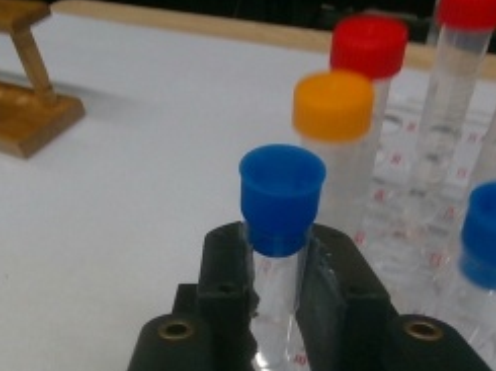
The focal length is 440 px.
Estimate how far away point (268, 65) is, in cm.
39.3
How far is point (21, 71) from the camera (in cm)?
42.4
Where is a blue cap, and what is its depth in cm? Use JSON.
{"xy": [282, 171], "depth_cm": 7.4}
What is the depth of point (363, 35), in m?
0.121
